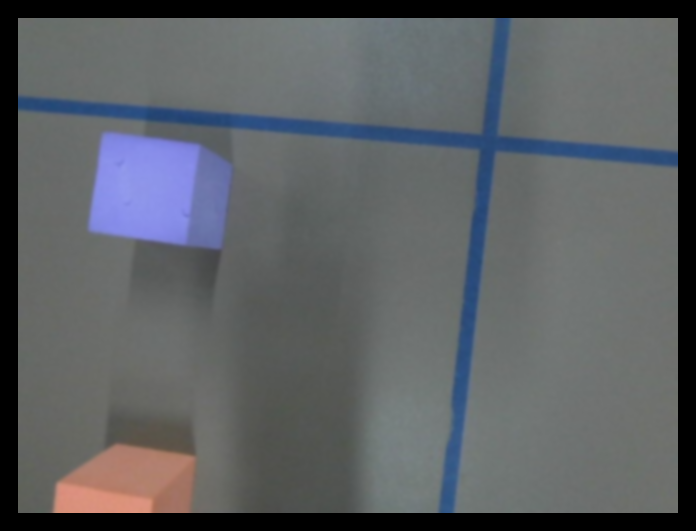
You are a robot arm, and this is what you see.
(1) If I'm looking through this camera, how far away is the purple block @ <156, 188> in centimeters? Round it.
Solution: Depth: 28 centimetres.
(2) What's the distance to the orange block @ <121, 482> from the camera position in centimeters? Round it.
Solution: Somewhere near 28 centimetres.
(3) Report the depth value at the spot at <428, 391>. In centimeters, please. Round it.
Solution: It's about 33 centimetres away.
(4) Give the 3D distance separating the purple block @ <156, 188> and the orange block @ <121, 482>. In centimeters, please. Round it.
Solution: I get 18 centimetres.
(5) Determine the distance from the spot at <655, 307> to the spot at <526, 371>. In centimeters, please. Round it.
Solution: Straight line: 9 centimetres.
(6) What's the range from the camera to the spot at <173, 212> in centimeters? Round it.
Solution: Somewhere near 28 centimetres.
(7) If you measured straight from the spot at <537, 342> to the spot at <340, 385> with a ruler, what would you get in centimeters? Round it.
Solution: Roughly 14 centimetres in a straight line.
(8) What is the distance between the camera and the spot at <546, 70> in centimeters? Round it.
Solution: Around 32 centimetres.
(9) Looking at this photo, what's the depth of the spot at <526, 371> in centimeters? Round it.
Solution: Depth: 32 centimetres.
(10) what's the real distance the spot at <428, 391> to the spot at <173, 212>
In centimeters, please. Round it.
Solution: Approximately 20 centimetres.
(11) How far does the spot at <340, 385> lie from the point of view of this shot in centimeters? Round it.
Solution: Roughly 33 centimetres from the viewpoint.
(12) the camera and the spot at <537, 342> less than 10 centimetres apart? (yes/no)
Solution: No.
